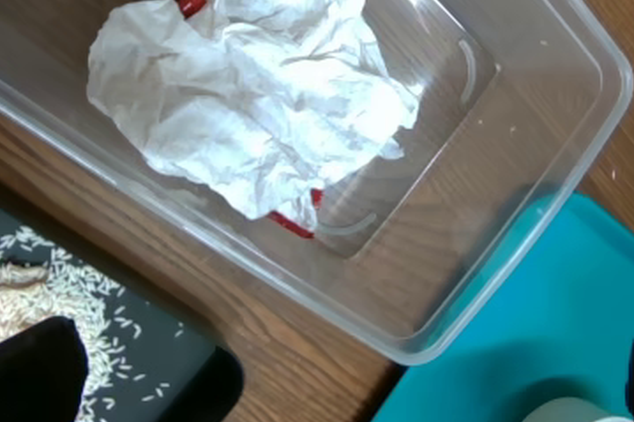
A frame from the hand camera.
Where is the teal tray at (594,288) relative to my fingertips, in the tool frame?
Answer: 0.179 meters to the right, 0.218 meters down and 0.275 meters forward
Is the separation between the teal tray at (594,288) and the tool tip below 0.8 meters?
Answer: yes
